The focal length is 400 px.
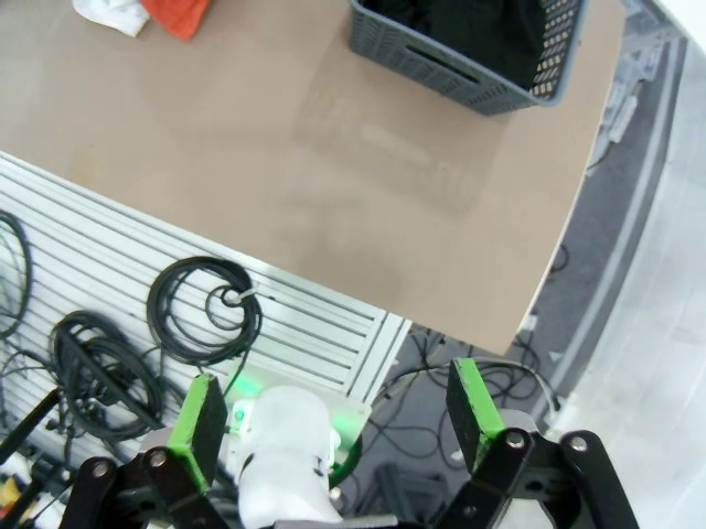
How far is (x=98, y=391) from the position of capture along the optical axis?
574 mm

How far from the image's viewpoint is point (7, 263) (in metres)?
0.533

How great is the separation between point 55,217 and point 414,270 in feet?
1.897

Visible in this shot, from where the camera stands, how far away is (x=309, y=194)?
17.34 inches

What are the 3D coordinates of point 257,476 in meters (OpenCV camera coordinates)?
(-0.113, 0.238, 0.425)

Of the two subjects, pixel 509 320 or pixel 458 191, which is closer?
pixel 458 191

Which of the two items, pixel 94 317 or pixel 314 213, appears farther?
pixel 94 317

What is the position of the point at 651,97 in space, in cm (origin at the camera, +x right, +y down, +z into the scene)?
(140.7, -83.8, 138.4)

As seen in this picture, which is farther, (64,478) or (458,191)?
(64,478)

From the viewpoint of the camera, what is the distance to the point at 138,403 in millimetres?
572

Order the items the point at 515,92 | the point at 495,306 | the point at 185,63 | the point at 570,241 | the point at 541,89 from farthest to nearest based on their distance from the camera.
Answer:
the point at 570,241 → the point at 495,306 → the point at 185,63 → the point at 541,89 → the point at 515,92

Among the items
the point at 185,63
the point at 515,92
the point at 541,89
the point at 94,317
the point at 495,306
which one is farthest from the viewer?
the point at 94,317

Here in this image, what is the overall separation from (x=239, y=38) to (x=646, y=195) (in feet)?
5.803

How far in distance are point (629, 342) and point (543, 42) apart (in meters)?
1.377

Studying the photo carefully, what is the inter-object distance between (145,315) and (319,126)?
0.409 metres

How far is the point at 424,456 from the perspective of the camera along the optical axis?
1.578 metres

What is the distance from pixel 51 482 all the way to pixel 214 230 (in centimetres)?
64.2

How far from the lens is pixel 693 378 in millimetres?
953

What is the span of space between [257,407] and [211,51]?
1.630 feet

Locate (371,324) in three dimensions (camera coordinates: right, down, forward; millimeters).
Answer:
(28, 78, 625)

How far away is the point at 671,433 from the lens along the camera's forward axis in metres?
0.947

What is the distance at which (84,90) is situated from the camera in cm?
38.3

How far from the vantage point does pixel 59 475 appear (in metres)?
0.570
